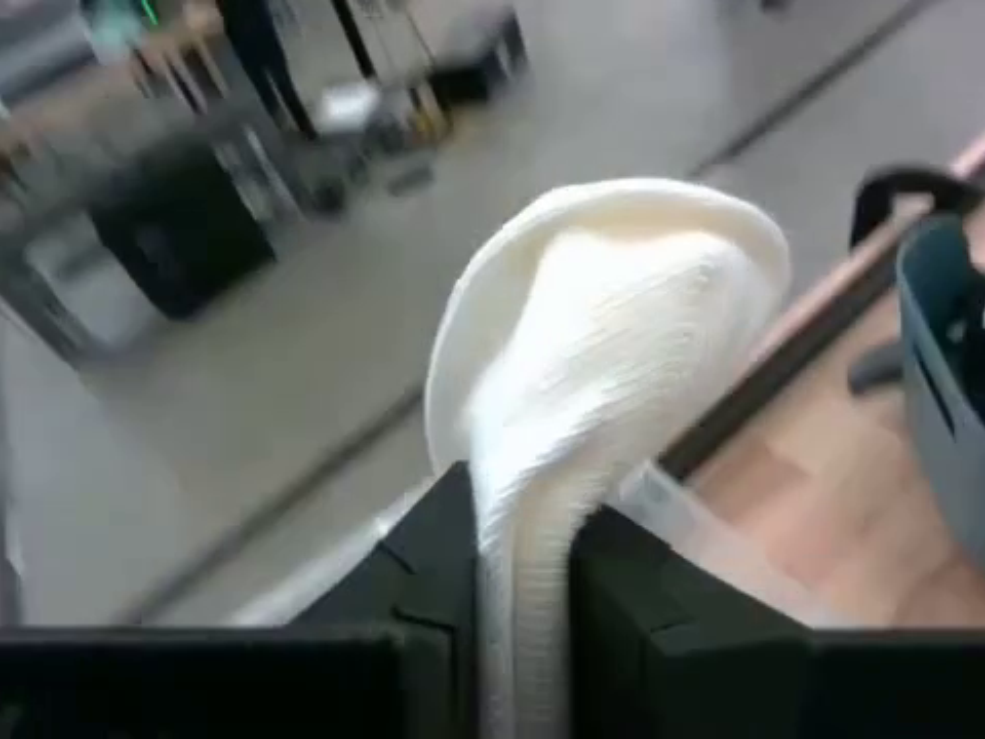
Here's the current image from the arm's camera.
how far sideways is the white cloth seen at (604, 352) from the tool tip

right by 0.01 m

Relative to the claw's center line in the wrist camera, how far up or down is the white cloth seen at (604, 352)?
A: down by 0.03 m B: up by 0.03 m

B

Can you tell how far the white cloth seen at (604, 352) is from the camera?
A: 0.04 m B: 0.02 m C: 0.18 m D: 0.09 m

D

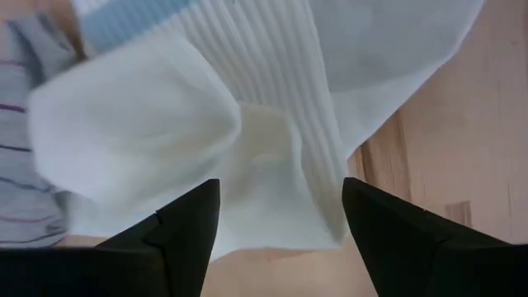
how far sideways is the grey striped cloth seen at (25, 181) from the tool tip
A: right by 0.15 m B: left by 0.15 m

B

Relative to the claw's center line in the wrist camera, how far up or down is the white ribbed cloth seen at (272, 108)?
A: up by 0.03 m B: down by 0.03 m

A

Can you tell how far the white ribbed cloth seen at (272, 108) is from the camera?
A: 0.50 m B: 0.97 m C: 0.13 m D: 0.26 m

C

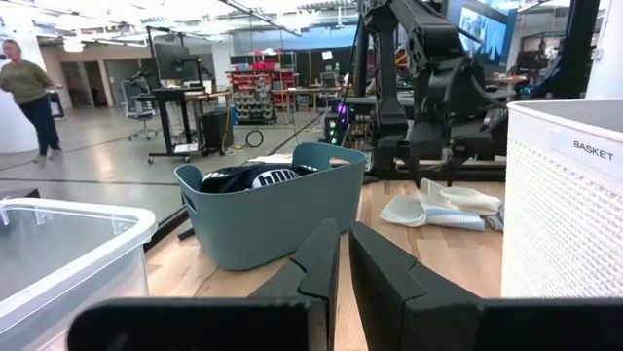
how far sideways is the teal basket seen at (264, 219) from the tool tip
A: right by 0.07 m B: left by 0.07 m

B

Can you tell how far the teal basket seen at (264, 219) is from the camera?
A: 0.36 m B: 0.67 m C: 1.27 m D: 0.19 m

A

